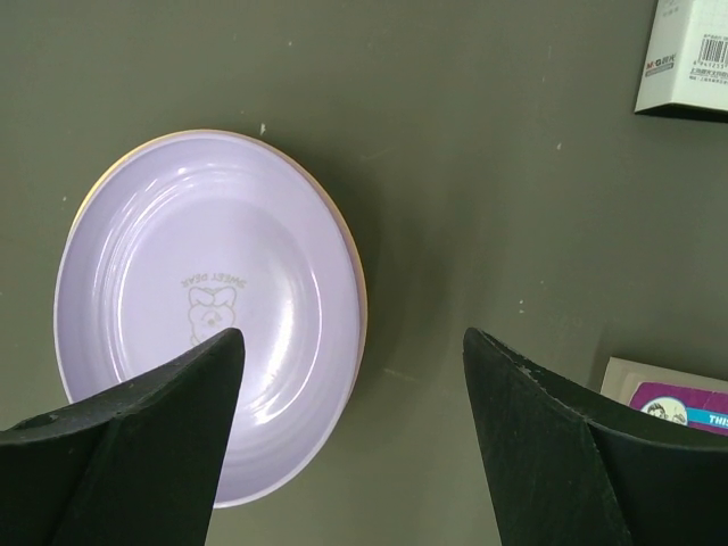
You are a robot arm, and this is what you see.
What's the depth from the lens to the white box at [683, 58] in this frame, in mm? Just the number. 196
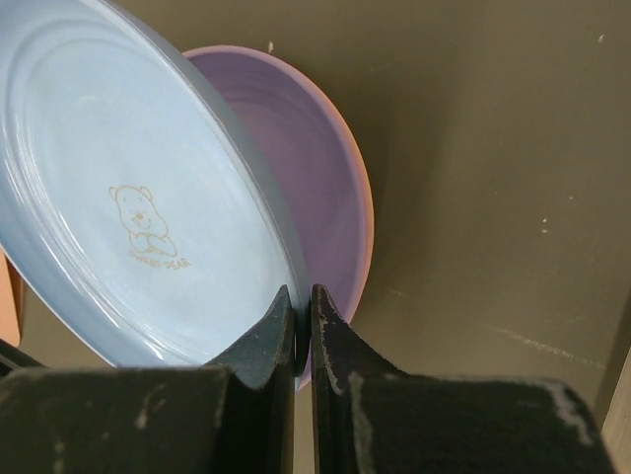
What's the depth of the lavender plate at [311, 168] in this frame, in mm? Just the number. 222
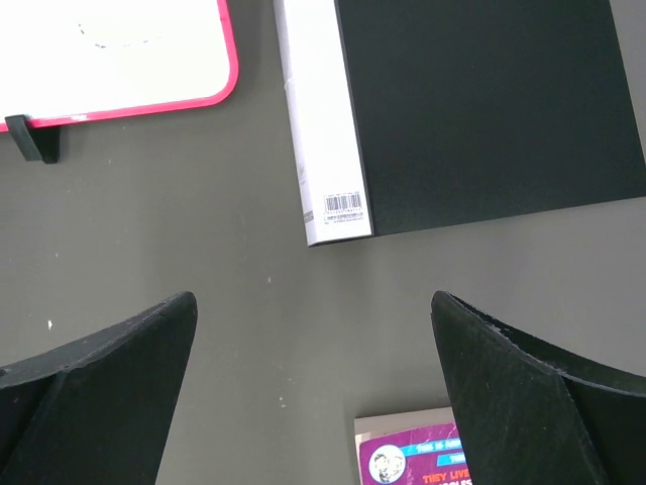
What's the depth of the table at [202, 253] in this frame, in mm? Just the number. 286
